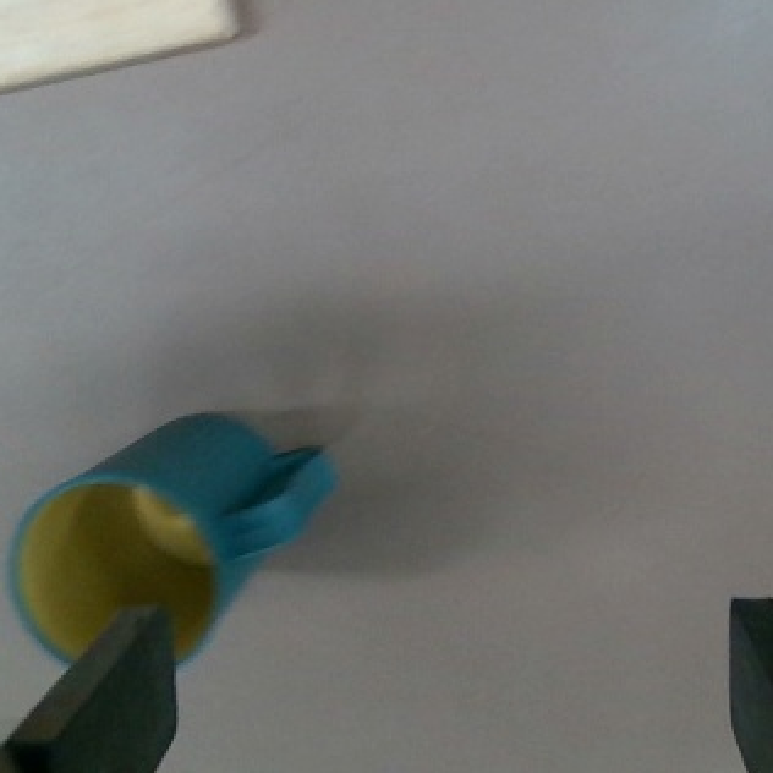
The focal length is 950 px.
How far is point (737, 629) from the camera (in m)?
0.142
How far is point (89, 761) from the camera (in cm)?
11.9
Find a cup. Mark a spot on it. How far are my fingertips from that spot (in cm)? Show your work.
Where the fingertips would meet: pixel (452, 617), depth ≈ 16.4 cm
Cup: pixel (147, 539), depth ≈ 41.8 cm
Ahead = object depth - fingertip depth = 41.8 - 16.4 = 25.4 cm
Right of the fingertips ≈ -15.2 cm
Down from the fingertips ≈ 5.8 cm
Total distance = √(ahead² + right² + down²) = √(25.4² + (-15.2)² + 5.8²) = 30.2 cm
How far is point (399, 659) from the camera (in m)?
0.441
